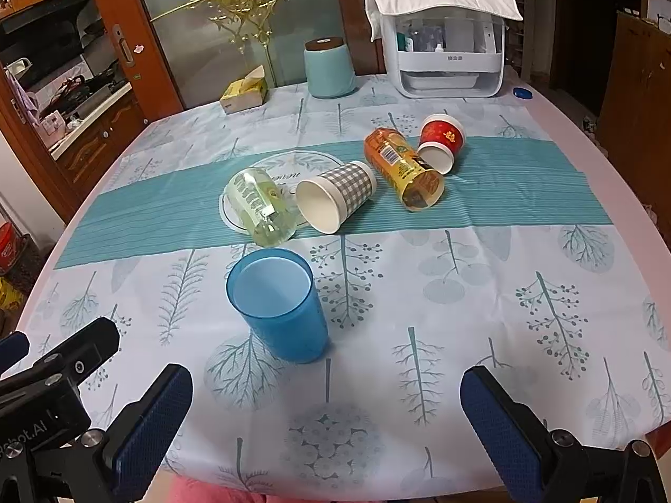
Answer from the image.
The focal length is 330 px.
A rope from the camera is just long enough to reach the blue cup seen at (273, 291). Would it reach the teal canister seen at (331, 77) too?
[A] yes
[B] no
[B]
If a horizontal line swept up the image from its bottom edge, which would it touch first, the paper cup seen at (328, 198) or the teal canister seen at (331, 77)?
[A] the teal canister
[B] the paper cup
[B]
